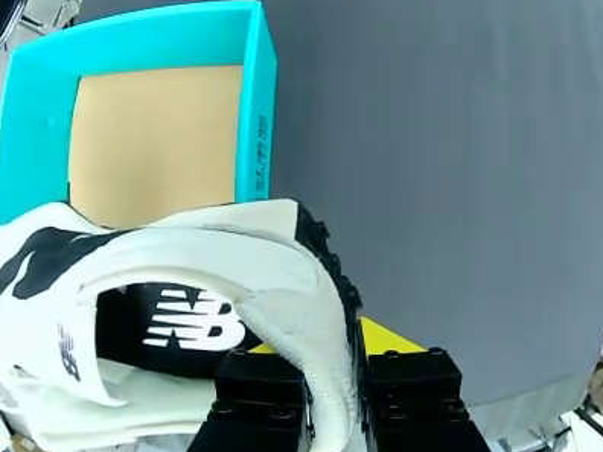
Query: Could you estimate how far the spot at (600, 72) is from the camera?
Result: 319 mm
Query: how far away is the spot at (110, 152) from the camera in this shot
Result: 352 mm
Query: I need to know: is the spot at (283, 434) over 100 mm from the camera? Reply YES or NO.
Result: NO
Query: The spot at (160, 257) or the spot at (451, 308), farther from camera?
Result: the spot at (451, 308)
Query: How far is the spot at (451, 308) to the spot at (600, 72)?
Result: 486 mm
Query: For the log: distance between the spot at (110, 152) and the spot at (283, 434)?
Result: 398 mm
